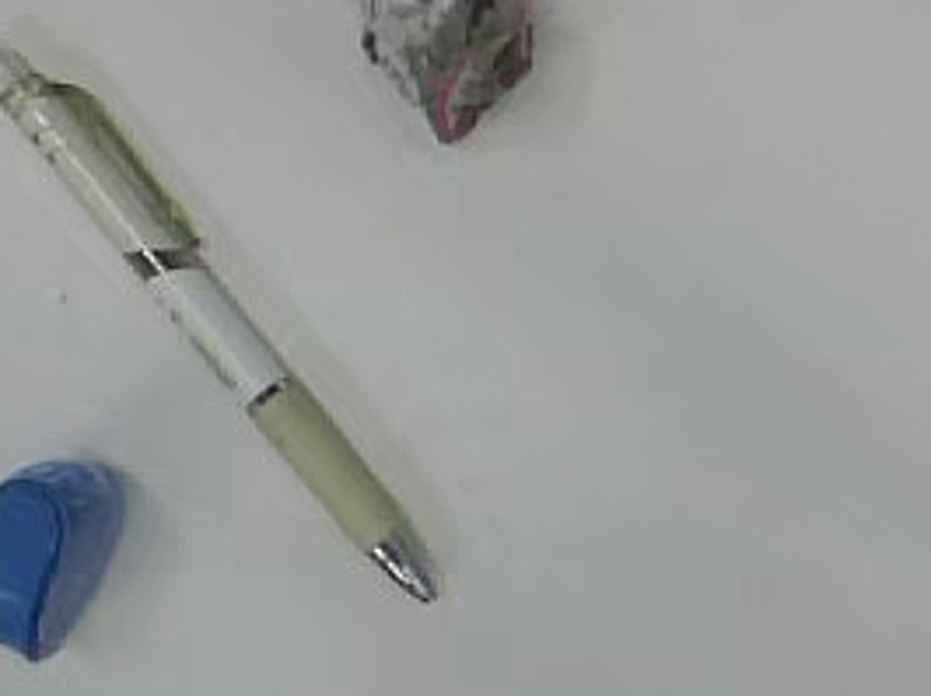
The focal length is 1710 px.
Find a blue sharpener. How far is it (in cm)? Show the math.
Pixel: (43, 533)
Edges: (1, 640), (73, 461)
Span in the image = √((73 − 1)² + (640 − 461)²) = 193 px
Actual span ≈ 3.8 cm
Depth = focal length × actual span ÷ span in the image = 1710 × 3.8 ÷ 193 = 33.7 cm
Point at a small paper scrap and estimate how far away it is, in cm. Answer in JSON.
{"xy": [449, 29], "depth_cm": 33.4}
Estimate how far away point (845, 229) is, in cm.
35.3
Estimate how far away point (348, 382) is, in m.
0.36
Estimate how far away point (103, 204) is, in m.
0.36
